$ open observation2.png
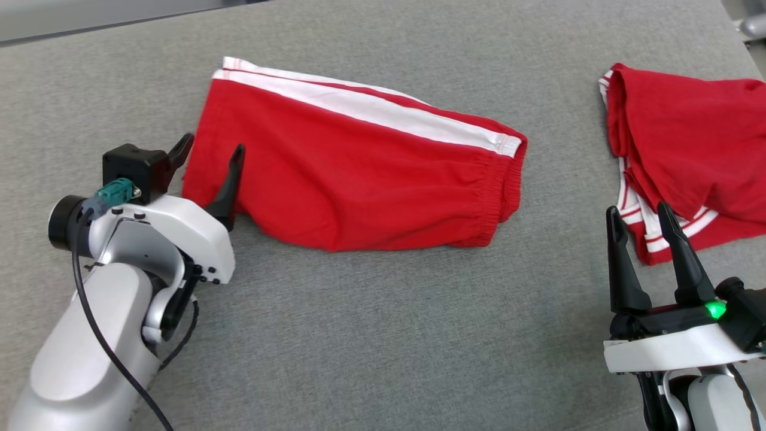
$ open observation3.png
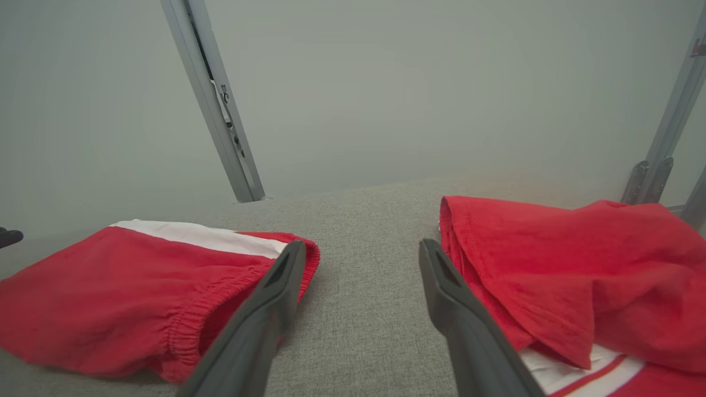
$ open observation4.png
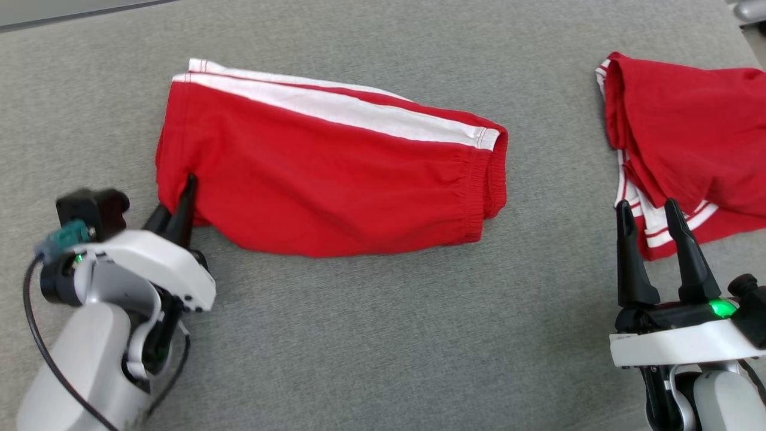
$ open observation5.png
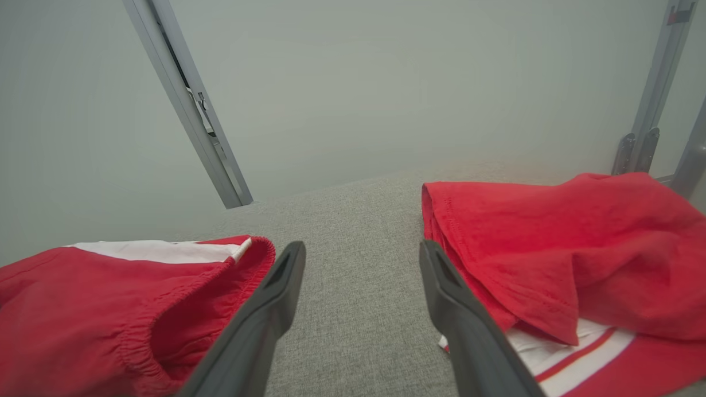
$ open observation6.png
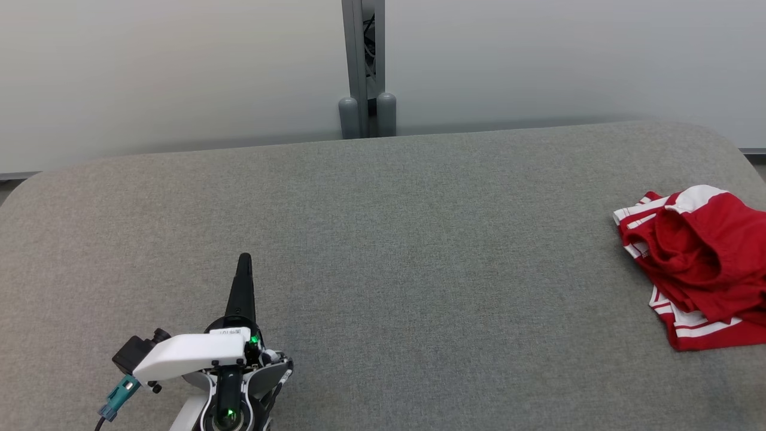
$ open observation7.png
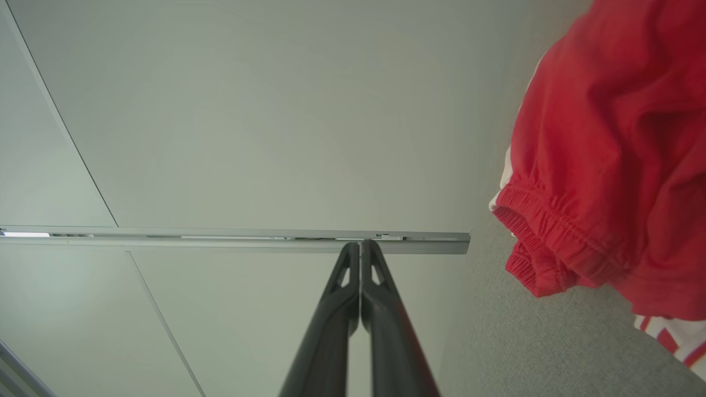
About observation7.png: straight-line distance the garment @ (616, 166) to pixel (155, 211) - 913 millimetres.
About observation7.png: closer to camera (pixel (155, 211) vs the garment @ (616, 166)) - The garment @ (616, 166).
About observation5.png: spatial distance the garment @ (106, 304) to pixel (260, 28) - 548 millimetres.
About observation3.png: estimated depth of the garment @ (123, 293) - 175 millimetres.
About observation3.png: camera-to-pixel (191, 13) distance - 558 millimetres.
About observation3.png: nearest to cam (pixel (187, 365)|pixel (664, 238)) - Pixel (187, 365).
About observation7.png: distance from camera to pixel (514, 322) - 275 millimetres.
